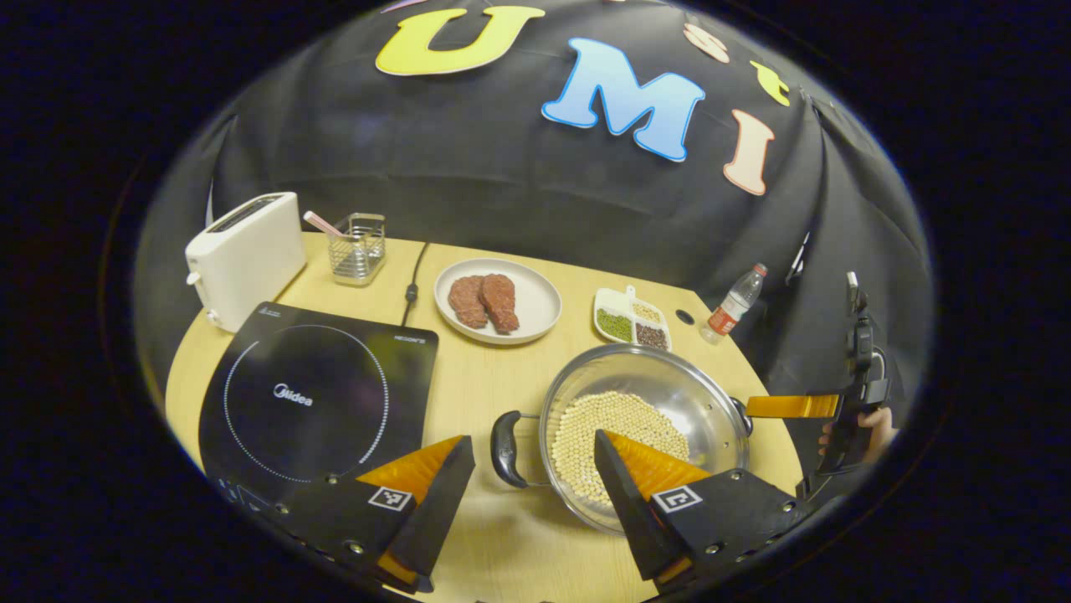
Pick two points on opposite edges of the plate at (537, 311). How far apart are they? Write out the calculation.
Actual size ≈ 21.5 cm
Opposite edges: (434, 291), (560, 312)
Size in the image = √((560 - 434)² + (312 - 291)²) = 128 px
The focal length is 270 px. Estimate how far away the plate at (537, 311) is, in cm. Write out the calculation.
Distance = focal length · actual size / size in the image = 270 · 21.5 / 128 = 45.4 cm
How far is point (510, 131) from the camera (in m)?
0.448
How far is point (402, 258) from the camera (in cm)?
50.9
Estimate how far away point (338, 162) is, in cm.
40.6
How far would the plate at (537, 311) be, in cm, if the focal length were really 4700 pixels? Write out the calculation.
Distance = focal length · actual size / size in the image = 4700 · 21.5 / 128 = 789.5 cm
